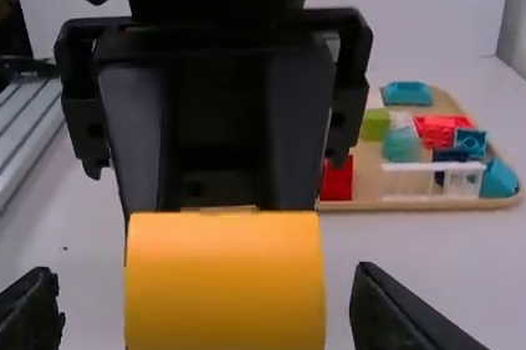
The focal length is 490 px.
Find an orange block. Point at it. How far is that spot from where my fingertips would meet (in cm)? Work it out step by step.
Where the fingertips would meet: pixel (205, 292), depth ≈ 9.5 cm
Orange block: pixel (226, 271), depth ≈ 7.6 cm
Ahead = object depth − fingertip depth = 7.6 − 9.5 = -1.9 cm
Right of the fingertips ≈ 0.3 cm
Down from the fingertips ≈ -1.0 cm
Distance = √(ahead² + right² + down²) = √((-1.9)² + 0.3² + (-1.0)²) = 2.2 cm
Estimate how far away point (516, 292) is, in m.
0.385
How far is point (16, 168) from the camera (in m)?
0.559
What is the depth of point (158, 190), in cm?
11.6
